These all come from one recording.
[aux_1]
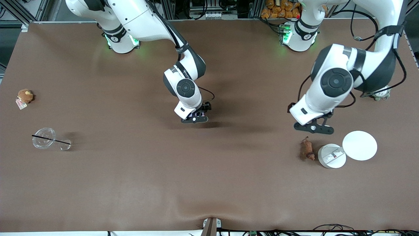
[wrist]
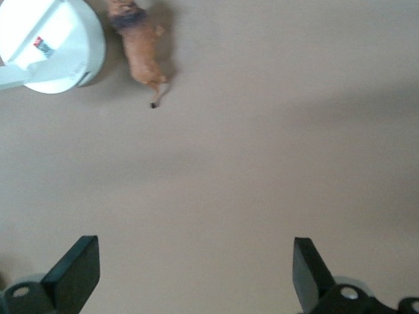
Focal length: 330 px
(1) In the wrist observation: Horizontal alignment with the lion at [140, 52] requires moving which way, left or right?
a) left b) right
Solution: a
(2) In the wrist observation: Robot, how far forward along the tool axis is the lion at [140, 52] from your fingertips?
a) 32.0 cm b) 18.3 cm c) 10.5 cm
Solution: b
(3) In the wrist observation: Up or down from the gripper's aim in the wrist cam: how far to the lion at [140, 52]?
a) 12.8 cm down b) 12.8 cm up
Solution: b
